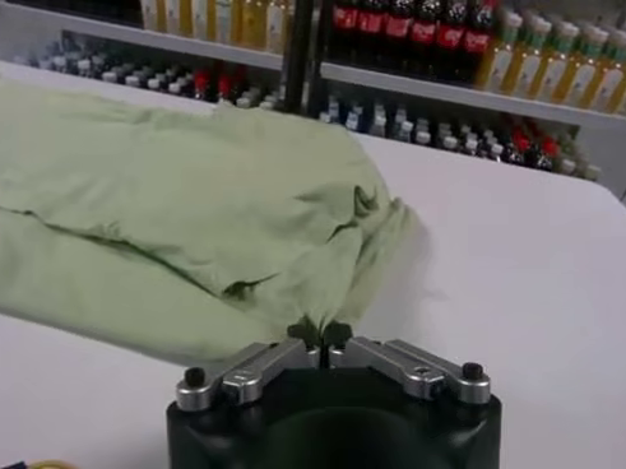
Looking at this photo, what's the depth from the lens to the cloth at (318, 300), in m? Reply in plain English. Along the camera's viewing axis, the cloth at (318, 300) is 0.275 meters out.
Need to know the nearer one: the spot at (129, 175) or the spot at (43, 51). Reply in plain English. Between the spot at (129, 175) and the spot at (43, 51), the one that comes first in depth is the spot at (129, 175).
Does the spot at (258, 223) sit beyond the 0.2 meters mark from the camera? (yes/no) Yes
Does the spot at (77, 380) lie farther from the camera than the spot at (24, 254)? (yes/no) No
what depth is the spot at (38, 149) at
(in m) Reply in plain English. The spot at (38, 149) lies at roughly 0.394 meters from the camera.
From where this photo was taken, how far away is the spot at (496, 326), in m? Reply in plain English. Seen from the camera, the spot at (496, 326) lies at a depth of 0.295 meters.
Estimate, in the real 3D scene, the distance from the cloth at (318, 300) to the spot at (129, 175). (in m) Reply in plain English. In the real scene, the cloth at (318, 300) and the spot at (129, 175) are separated by 0.217 meters, point to point.
